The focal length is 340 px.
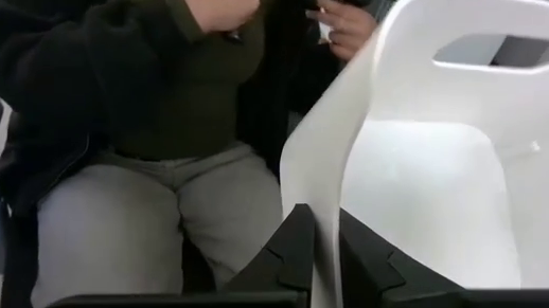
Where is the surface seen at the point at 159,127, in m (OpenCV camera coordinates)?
(-0.194, -0.044, 0.598)

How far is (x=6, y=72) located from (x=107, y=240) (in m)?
0.27

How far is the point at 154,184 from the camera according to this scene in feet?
2.15

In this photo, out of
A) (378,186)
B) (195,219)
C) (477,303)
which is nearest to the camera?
(477,303)

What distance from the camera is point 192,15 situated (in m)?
0.39

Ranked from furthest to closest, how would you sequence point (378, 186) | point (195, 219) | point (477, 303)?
point (195, 219) → point (378, 186) → point (477, 303)

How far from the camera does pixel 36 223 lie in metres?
0.57

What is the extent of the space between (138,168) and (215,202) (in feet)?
0.50

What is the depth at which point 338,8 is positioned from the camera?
50.2cm

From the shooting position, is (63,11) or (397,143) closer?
(397,143)

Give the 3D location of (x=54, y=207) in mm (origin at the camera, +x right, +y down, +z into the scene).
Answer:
(-341, 84, 551)

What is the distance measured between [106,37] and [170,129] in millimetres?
242

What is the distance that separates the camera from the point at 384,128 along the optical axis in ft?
0.62

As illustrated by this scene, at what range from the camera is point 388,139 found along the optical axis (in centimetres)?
18.8

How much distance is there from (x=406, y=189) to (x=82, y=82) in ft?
1.25

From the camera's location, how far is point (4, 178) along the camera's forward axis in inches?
22.14

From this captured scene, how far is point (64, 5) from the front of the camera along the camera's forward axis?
1.420 ft

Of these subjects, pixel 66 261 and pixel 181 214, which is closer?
pixel 66 261

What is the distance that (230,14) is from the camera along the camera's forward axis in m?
0.41

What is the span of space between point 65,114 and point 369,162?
15.63 inches

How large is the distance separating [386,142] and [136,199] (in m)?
0.53

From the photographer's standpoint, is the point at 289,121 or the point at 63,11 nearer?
the point at 63,11

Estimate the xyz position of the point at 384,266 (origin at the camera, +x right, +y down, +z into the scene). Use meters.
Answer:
(0.022, 0.022, 0.067)
